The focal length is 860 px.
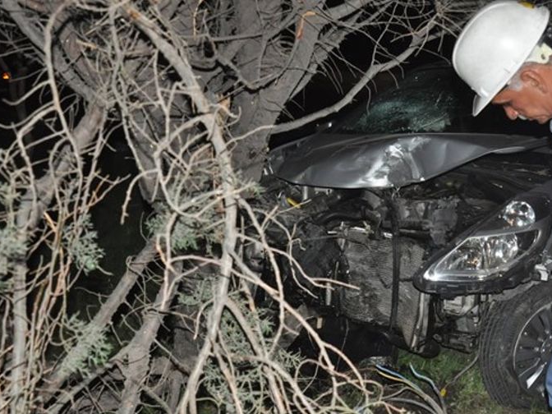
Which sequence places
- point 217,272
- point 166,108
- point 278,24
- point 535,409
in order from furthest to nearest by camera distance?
point 535,409 > point 278,24 > point 217,272 > point 166,108

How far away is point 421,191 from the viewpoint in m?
5.13

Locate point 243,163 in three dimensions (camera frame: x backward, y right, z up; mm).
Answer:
(-4039, -152, 206)

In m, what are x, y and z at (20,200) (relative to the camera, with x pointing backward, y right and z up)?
(-2.73, -0.80, 0.02)

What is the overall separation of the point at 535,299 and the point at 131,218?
523 cm

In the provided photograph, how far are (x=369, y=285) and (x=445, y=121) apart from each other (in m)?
1.27

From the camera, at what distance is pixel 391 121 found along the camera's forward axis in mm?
5840

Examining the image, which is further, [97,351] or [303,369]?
[303,369]

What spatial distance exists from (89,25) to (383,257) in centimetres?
246

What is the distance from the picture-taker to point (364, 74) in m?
4.07

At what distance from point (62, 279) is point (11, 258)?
179 mm

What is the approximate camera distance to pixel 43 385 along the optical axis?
10.0 feet

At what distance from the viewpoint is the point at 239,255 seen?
2.85 meters

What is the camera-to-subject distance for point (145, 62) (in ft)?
10.3

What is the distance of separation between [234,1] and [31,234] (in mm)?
1739

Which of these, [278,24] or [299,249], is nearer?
[278,24]

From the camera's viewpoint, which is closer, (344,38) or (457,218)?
(344,38)

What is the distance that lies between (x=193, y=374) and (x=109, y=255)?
5.18 meters

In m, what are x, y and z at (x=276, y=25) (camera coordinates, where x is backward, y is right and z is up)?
(-3.88, 0.00, 0.82)

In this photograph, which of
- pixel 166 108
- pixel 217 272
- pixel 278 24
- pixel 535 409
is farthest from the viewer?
pixel 535 409

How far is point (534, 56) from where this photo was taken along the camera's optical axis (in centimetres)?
356

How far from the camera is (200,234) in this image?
2842mm

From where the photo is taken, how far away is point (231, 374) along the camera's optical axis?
2647 mm
